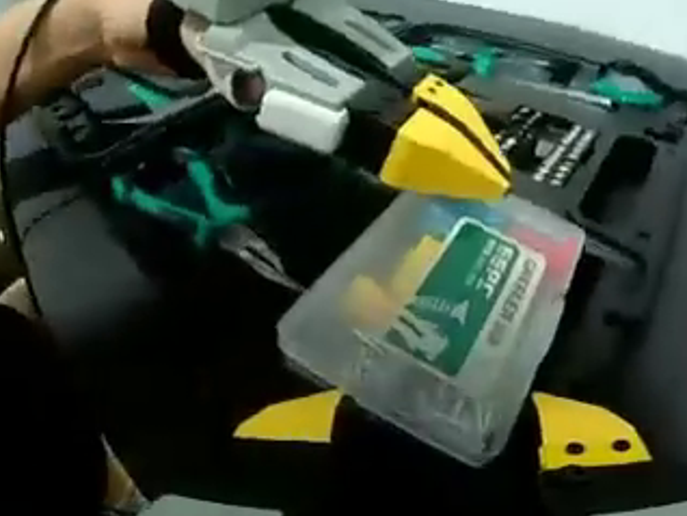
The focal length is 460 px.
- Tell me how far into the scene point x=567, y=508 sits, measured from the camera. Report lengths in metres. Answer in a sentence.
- From the viewpoint of this photo, point x=567, y=508 is 0.063 metres away.
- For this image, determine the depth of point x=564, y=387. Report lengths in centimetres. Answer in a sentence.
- From the viewpoint of this photo, point x=564, y=387 is 13.4 centimetres away.
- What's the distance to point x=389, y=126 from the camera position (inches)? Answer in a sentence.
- Along the camera's viewing axis, point x=389, y=126 is 6.3 inches out.
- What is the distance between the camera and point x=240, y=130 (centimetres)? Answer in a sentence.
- The depth of point x=240, y=130 is 27.6 centimetres.
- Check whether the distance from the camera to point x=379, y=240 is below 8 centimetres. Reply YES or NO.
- NO
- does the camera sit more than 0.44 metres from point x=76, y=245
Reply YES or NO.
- NO
